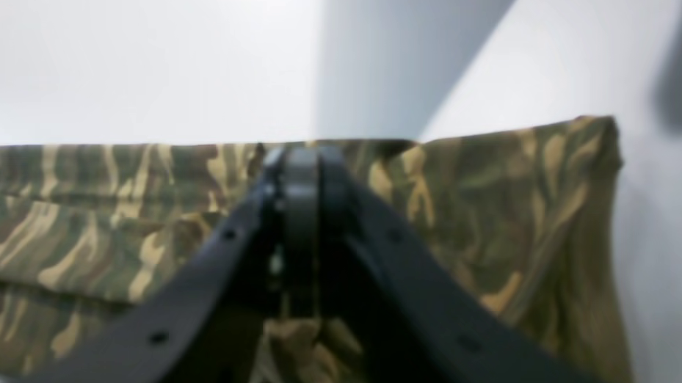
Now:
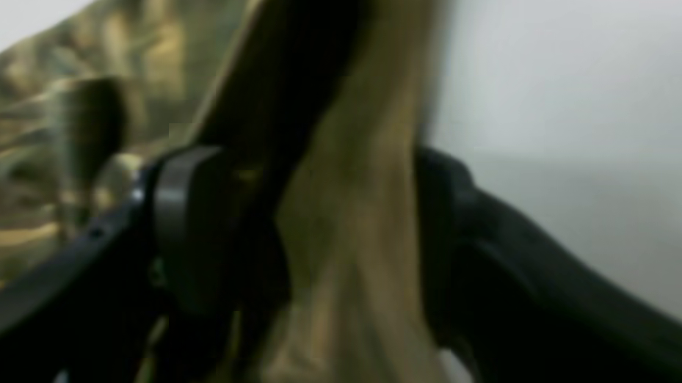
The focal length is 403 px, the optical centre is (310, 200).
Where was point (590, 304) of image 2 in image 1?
on the gripper
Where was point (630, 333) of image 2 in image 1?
on the gripper
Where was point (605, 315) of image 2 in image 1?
on the gripper
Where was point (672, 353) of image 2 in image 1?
on the gripper
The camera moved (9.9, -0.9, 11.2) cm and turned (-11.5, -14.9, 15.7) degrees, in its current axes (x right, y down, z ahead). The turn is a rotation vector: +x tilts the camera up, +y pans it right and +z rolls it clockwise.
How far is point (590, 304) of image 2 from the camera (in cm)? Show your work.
Match in image 1: it moves with the camera, so can't triangulate
Depth ≈ 5.6 cm
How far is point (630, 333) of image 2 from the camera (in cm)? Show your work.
Match in image 1: it moves with the camera, so can't triangulate
Depth ≈ 5.1 cm
